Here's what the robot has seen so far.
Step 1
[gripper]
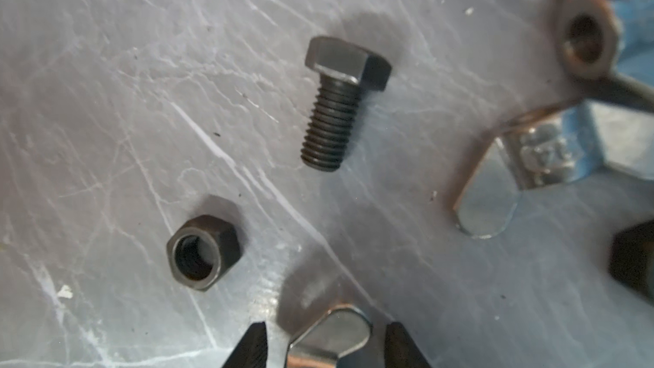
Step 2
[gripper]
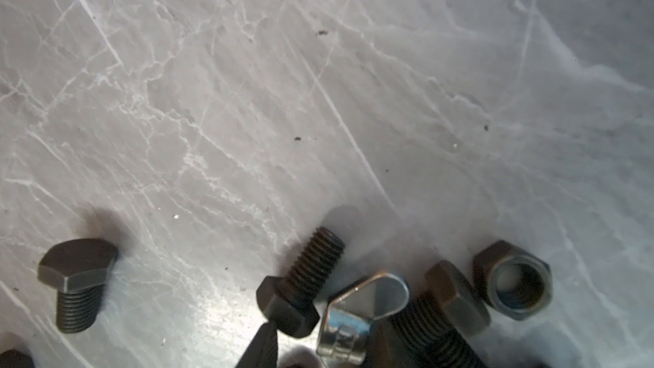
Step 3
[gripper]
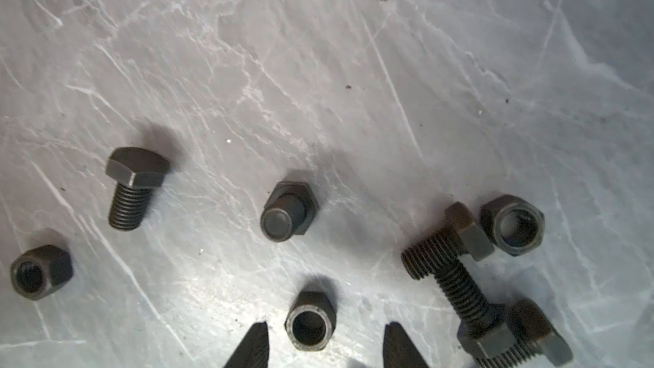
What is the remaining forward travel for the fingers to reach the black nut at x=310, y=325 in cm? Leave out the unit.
2.8

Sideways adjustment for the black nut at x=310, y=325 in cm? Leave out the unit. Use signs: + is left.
+0.6

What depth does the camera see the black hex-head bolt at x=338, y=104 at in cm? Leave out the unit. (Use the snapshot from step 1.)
8.0

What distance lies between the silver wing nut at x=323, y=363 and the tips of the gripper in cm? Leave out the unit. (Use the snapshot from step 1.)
0.8

